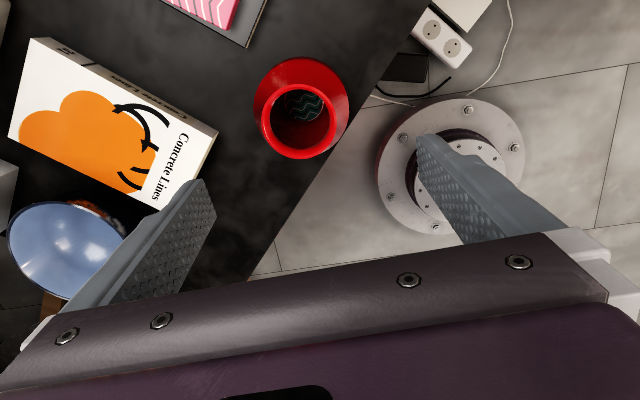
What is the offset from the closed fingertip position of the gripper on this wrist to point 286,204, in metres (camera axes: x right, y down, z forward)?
(-0.038, 0.017, 0.264)

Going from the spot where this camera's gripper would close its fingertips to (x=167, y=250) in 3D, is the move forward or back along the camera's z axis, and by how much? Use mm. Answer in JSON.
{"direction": "back", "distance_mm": 49}

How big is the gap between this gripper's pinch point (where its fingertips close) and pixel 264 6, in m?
0.25

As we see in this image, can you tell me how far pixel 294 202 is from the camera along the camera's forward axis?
1.471 ft

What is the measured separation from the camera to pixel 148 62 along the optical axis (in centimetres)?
37.4

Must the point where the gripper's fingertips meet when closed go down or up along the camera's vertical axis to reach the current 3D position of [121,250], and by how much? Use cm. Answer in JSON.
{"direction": "down", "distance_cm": 3.0}

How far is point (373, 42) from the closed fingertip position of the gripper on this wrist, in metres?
0.24

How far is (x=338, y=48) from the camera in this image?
1.210 feet

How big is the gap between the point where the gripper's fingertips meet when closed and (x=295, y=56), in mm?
235

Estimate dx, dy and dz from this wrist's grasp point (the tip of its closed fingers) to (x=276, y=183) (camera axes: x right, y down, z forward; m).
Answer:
(-0.050, -0.009, 0.251)

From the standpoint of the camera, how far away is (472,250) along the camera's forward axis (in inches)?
2.84

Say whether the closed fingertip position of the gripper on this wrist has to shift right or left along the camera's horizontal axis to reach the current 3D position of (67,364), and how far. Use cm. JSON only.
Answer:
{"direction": "left", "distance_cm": 4.3}

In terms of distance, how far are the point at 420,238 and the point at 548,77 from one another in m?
0.50

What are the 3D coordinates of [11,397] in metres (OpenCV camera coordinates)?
(-0.053, 0.034, 0.061)

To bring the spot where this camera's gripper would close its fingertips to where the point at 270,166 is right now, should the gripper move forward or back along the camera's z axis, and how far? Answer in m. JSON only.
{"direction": "forward", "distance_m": 0.241}

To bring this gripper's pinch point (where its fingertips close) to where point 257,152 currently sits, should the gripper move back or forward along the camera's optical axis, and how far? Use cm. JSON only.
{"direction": "forward", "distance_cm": 23.3}

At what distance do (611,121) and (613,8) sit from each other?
0.26m

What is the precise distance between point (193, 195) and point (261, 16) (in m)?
0.26

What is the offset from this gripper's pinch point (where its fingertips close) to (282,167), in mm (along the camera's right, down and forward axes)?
(-41, -28, 242)

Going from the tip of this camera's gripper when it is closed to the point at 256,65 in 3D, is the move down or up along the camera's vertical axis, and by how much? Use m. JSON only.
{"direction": "up", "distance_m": 0.132}
